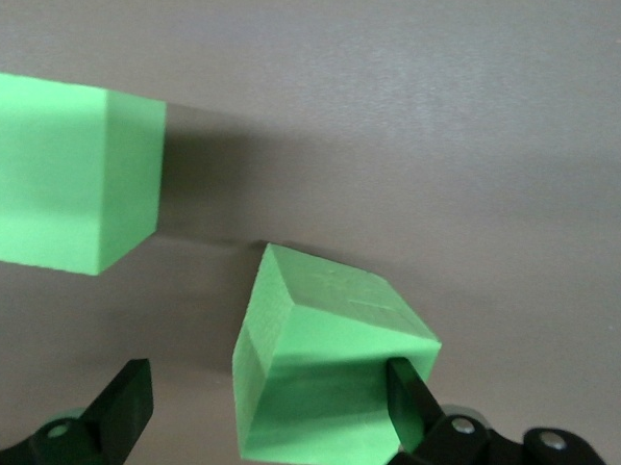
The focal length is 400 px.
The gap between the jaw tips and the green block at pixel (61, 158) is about 4 inches.
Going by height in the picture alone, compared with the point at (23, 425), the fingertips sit higher.
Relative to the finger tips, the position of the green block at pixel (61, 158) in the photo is higher.
